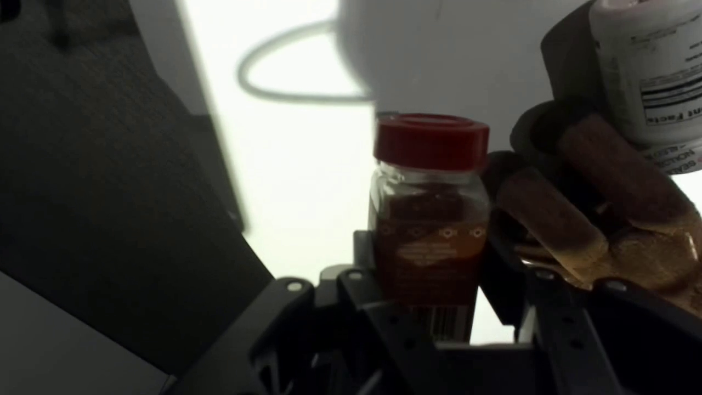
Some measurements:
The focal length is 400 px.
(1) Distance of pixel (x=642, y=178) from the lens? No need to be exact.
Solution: 7in, roughly.
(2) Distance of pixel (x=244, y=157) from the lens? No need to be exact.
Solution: 10in, roughly.
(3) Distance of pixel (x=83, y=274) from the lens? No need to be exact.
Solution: 63in, roughly.
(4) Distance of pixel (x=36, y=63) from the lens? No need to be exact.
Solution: 43in, roughly.
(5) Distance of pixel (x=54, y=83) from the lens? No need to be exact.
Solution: 44in, roughly.
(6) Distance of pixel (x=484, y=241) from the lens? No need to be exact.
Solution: 6in, roughly.
